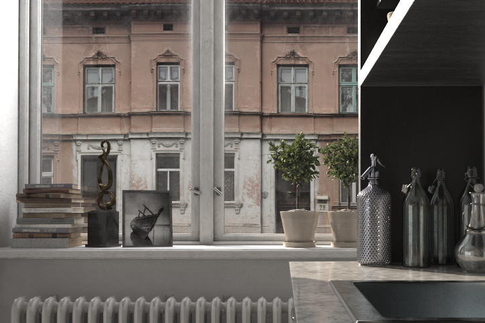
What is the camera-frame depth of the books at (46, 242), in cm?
267.1
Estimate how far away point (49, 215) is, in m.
2.673
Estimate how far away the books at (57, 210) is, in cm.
269.0
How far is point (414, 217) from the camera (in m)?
1.763
